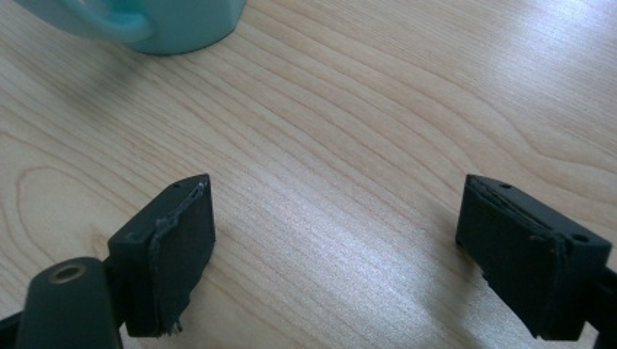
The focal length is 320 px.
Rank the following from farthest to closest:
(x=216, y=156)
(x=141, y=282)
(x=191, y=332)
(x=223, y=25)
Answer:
1. (x=223, y=25)
2. (x=216, y=156)
3. (x=191, y=332)
4. (x=141, y=282)

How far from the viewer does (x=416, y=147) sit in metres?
0.120

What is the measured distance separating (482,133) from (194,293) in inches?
4.67

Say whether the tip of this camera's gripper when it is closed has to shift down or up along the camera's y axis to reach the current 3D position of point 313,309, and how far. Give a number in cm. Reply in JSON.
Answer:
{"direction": "down", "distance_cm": 3.4}

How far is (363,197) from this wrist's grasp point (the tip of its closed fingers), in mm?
11

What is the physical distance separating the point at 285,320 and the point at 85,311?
5.6 cm

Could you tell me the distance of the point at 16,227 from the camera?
0.348 feet

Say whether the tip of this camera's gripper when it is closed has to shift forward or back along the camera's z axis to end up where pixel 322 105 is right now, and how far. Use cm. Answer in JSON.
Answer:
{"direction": "forward", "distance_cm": 1.8}

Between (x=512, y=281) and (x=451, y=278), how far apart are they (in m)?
0.030

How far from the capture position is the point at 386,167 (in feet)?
0.381

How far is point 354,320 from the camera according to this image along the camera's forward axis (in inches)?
3.64

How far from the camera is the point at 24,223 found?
107 mm

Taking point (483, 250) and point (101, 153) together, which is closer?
point (483, 250)

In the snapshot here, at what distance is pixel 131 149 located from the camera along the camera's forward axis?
0.121m

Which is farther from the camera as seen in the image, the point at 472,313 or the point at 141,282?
the point at 472,313

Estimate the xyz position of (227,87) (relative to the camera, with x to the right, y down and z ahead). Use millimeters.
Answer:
(-34, -37, 135)

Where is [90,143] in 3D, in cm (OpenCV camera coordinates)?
(-8.5, -1.2, 12.2)

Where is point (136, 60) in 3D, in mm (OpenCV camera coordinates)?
(-79, -52, 144)

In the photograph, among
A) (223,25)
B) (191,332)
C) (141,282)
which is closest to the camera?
(141,282)

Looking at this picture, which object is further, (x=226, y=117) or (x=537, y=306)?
(x=226, y=117)

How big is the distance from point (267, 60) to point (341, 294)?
10.4 centimetres

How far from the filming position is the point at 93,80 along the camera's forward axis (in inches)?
5.44

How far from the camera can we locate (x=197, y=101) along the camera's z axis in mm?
132

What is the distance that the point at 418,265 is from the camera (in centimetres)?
10.0

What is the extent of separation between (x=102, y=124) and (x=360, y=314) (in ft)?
0.396

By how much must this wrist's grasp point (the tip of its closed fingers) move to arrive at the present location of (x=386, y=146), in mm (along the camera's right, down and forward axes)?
(21, -17, 8)

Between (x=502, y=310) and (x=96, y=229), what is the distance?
0.131 meters
